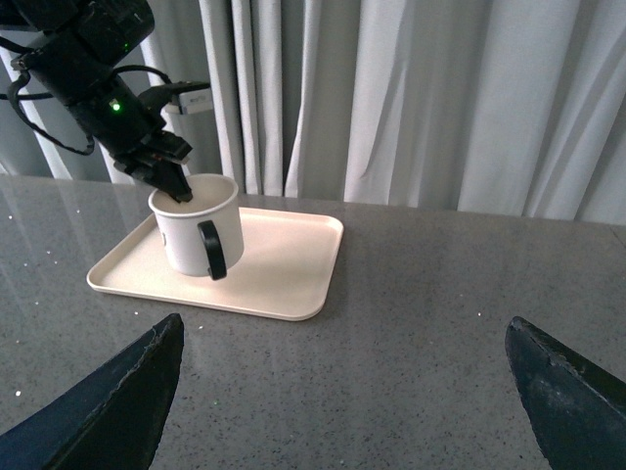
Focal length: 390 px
### Say the depth of the surface at (x=313, y=132).
Depth: 24.5in.

### What is the direct line distance between the surface at (x=606, y=203) and the surface at (x=313, y=132)?
Looks like 18.1in.

### Which object lies further away from the lens, the surface at (x=390, y=322) or the surface at (x=69, y=165)?
The surface at (x=69, y=165) sits farther back.

